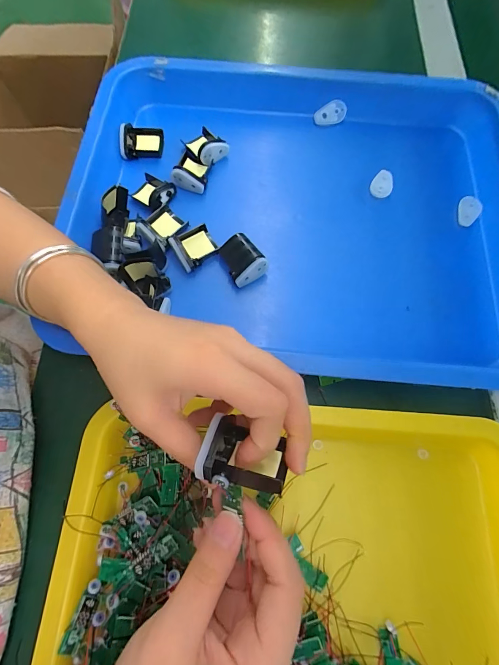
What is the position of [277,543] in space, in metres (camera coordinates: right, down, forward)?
(0.013, 0.097, 0.148)

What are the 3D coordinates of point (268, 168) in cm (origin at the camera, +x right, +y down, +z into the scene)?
(2.1, -18.0, 35.8)

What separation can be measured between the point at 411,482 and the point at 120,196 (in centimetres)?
35.7

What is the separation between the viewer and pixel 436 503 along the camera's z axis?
10.32 inches

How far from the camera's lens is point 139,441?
24.5 centimetres

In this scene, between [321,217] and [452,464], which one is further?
[321,217]

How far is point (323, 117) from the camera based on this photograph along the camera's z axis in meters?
0.372

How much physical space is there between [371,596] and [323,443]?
0.357ft

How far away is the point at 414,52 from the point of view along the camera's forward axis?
49.5cm

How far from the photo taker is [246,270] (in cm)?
29.4

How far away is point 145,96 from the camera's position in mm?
369

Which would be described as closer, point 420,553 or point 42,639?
point 42,639

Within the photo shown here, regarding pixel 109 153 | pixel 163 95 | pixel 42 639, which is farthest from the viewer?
pixel 163 95

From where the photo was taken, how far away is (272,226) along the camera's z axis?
0.338 m

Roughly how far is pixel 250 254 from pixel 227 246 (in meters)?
0.026

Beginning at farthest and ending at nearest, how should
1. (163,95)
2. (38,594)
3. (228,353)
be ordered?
(163,95)
(38,594)
(228,353)

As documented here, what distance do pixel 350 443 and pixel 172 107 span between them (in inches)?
16.21

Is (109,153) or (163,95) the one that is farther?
(163,95)

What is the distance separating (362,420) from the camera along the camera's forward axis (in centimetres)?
24.7

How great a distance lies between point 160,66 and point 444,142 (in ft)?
1.075

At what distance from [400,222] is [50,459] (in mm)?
396

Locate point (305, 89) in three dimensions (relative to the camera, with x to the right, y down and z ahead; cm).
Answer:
(6.1, -26.7, 35.8)

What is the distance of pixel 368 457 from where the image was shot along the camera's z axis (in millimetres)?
269
